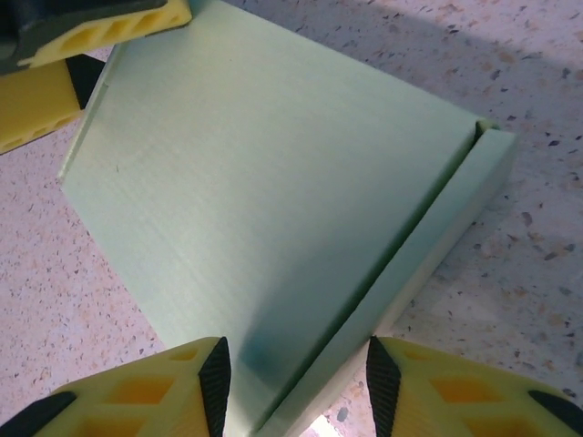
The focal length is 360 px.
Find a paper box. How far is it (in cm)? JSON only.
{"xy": [271, 190], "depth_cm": 10.2}
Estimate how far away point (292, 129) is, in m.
0.101
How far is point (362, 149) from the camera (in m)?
0.088
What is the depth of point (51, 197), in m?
0.251
